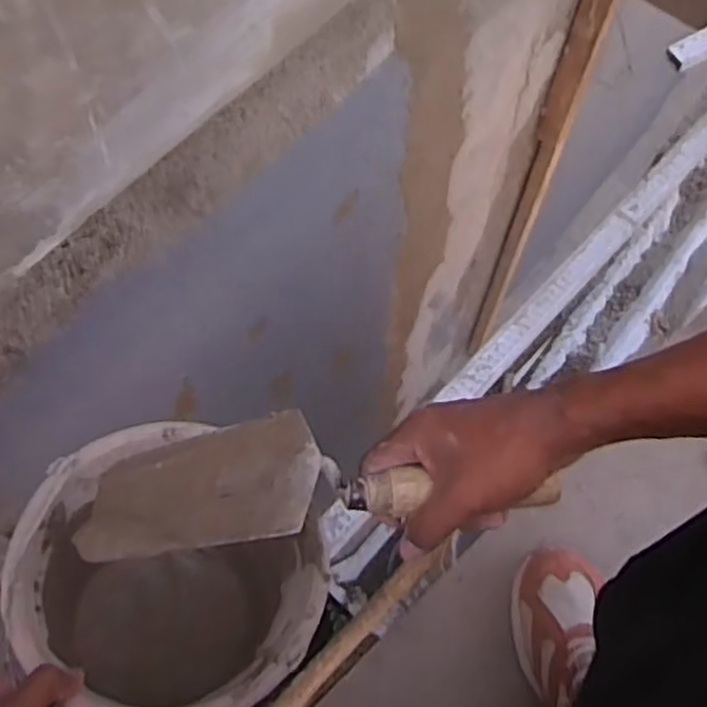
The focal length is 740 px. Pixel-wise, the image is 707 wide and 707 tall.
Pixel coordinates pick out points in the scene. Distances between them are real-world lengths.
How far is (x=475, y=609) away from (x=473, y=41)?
755 mm

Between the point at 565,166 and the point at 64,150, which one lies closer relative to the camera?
the point at 64,150

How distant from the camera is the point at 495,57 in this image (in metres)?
1.130

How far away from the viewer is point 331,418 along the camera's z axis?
1649 millimetres

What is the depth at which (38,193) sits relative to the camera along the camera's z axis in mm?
514

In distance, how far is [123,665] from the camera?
0.696m

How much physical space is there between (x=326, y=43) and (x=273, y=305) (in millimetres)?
422

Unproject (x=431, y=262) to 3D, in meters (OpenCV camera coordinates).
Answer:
(0.165, -0.195, 1.575)

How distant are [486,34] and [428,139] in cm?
17.2

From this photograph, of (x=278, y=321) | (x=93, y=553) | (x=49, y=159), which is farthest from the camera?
(x=278, y=321)

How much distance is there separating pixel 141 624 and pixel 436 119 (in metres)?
0.809

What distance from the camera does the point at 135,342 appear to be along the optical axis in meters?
0.827

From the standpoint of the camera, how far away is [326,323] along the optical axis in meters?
1.293

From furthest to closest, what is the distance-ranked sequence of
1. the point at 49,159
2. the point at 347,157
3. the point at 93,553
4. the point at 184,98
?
the point at 347,157 > the point at 184,98 > the point at 49,159 > the point at 93,553

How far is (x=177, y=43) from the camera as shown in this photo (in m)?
0.525

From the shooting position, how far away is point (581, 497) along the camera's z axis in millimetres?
767

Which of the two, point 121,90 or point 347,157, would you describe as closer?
point 121,90

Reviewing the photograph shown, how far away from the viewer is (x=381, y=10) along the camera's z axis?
79.8 cm

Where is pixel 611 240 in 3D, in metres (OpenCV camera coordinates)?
(0.325, -0.143, 0.931)

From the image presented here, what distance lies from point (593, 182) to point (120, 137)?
2344 mm

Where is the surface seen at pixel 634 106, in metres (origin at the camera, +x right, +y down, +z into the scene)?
(0.998, -0.879, 2.621)

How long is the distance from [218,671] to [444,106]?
2.716 feet

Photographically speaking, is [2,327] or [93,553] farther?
[2,327]
